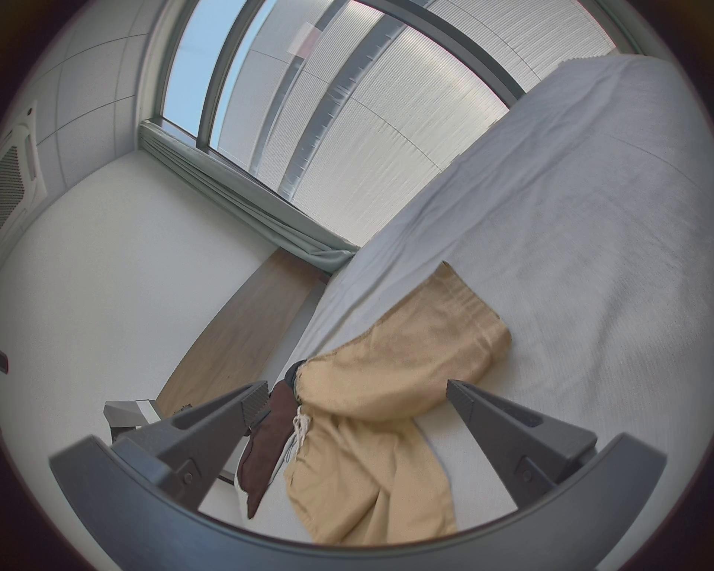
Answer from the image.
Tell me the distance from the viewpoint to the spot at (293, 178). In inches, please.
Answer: Roughly 46.7 inches from the viewpoint.
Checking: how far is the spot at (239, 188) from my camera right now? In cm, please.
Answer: That's 113.1 centimeters.
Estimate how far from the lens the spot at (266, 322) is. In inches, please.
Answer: Estimated at 43.1 inches.
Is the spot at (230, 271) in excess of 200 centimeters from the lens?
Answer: No
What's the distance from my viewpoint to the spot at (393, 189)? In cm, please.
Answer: 105.6 centimeters.
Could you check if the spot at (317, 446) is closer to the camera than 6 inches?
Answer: No
